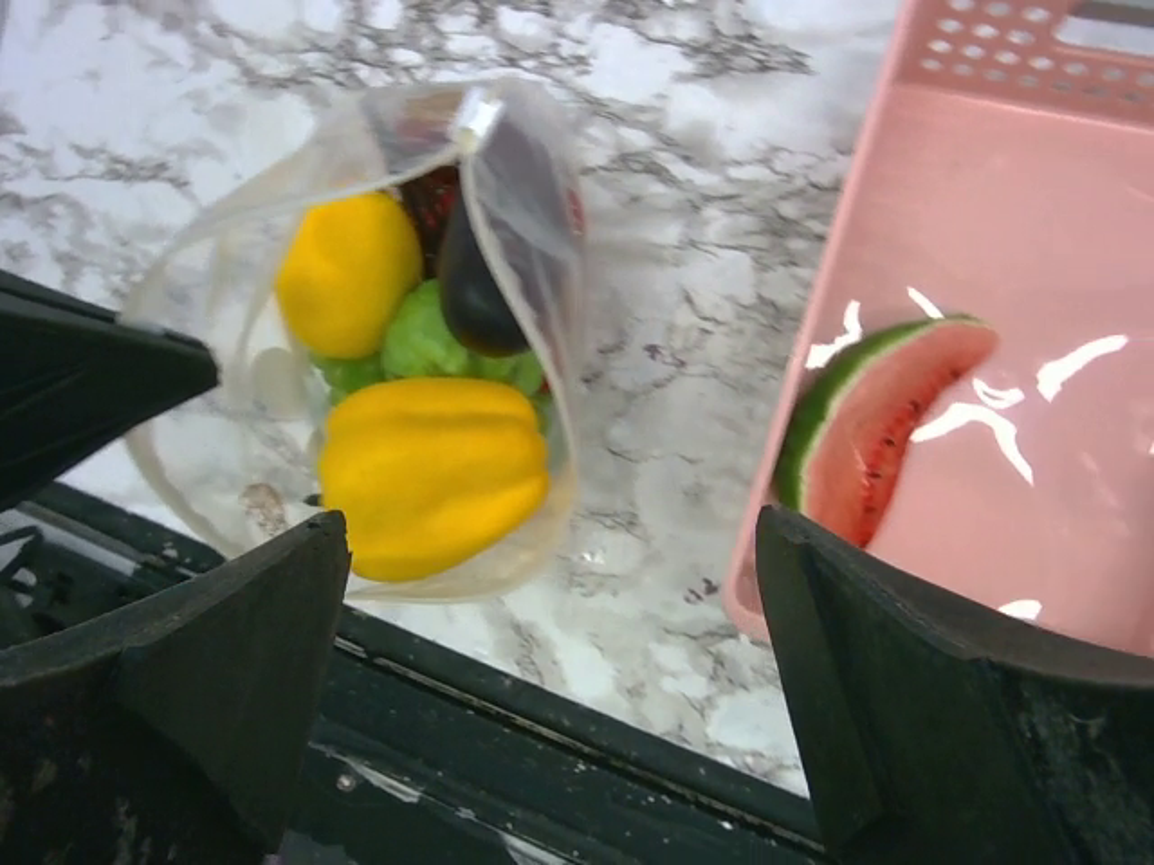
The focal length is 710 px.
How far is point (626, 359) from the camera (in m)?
0.403
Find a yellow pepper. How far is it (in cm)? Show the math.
Position in the image: (435, 464)
Edge pixels: (326, 505), (540, 434)
Span in the image = sqrt((540 - 326)^2 + (505 - 434)^2) = 225 px
Real span ≈ 8.4 cm
Distance from the camera = focal length * real span / span in the image = 710 * 8.4 / 225 = 26.5 cm
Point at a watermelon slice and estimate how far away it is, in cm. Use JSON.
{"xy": [851, 427], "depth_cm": 34.2}
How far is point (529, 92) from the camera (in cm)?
41.0
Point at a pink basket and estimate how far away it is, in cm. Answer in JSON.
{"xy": [999, 199], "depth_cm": 35.3}
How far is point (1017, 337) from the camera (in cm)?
35.4
